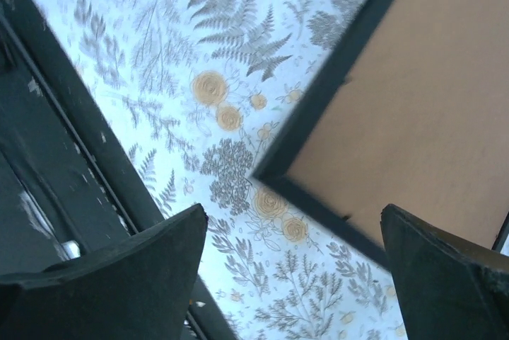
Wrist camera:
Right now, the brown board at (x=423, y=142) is 22 cm from the gripper tips.
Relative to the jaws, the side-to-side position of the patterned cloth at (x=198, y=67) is 11 cm to the left.
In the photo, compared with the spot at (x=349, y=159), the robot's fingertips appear lower.
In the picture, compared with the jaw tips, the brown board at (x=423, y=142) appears higher.
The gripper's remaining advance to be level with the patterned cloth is 24 cm.
